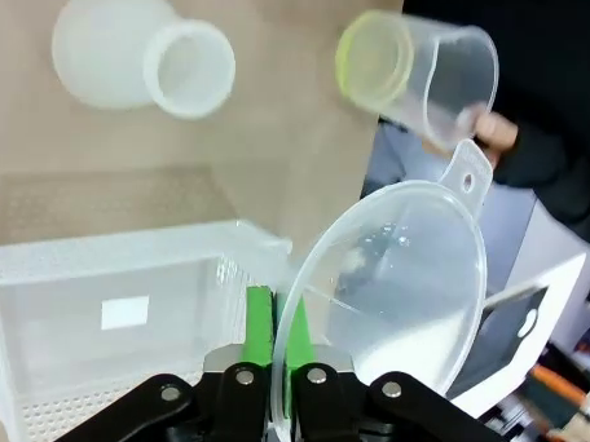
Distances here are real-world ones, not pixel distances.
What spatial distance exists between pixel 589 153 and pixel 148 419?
0.53 m

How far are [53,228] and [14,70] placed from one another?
5.60 inches

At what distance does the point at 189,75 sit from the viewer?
0.726 feet

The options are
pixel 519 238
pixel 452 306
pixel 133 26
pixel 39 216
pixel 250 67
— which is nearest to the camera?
pixel 452 306

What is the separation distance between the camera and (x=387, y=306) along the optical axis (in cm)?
18.2

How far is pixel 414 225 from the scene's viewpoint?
6.85 inches

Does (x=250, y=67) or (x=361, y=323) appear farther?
(x=250, y=67)

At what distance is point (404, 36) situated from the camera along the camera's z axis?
35.0 centimetres

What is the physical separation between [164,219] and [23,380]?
0.23 m

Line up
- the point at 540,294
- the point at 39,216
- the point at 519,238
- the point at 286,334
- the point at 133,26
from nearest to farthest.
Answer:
the point at 286,334, the point at 133,26, the point at 39,216, the point at 540,294, the point at 519,238

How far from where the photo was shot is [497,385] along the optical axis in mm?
1520

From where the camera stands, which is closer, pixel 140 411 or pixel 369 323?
pixel 140 411

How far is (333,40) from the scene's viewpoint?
46.2cm

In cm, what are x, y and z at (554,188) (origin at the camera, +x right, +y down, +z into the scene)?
(27.9, -3.3, 45.1)

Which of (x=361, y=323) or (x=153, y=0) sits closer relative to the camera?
(x=361, y=323)

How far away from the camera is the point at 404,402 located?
98 mm

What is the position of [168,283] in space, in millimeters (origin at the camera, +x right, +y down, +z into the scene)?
(-130, 66, 471)

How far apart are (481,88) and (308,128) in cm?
19.0

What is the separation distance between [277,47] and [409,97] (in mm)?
150

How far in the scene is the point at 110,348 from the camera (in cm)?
46.1

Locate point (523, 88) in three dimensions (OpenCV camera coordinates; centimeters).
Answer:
(26.4, -14.8, 47.9)

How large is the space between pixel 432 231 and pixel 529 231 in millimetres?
3886

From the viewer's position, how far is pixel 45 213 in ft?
1.19
